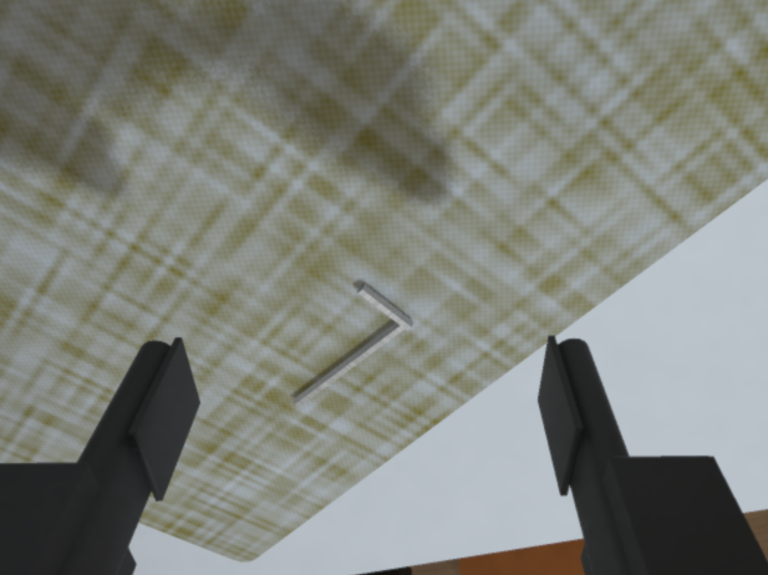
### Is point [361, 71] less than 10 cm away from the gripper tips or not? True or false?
true

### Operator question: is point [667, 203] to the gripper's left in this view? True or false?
false

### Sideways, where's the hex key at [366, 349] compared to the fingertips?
Probably 0.7 cm left.

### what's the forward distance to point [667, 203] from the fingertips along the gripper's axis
About 5.9 cm, forward only.

